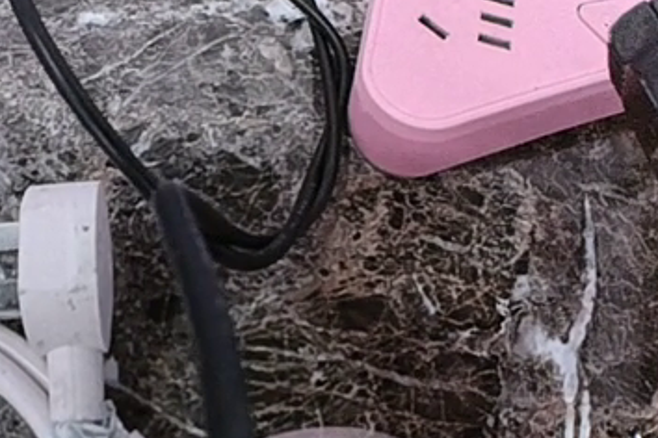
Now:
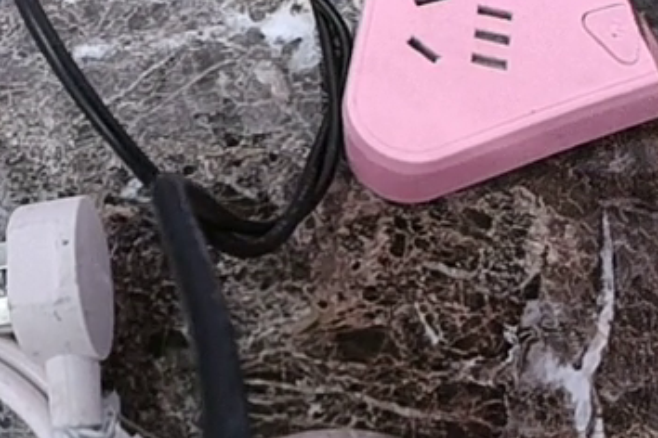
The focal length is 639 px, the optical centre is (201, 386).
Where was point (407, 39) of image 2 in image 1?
[419, 17]
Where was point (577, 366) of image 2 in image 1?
[564, 340]
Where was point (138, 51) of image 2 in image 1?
[143, 20]
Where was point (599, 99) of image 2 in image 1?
[594, 81]
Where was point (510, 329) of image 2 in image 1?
[502, 302]
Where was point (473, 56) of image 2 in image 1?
[479, 36]
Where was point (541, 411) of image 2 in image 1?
[532, 382]
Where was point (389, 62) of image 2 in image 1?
[401, 37]
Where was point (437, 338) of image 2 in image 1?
[434, 309]
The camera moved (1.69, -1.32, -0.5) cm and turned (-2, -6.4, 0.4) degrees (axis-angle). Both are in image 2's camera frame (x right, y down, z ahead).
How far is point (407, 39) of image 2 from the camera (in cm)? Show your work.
In image 1: (419, 17)
Lens distortion: too large to triangulate
Estimated depth: about 11.5 cm
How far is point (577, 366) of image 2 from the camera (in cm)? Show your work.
In image 1: (564, 340)
Lens distortion: too large to triangulate
Estimated depth: about 14.6 cm
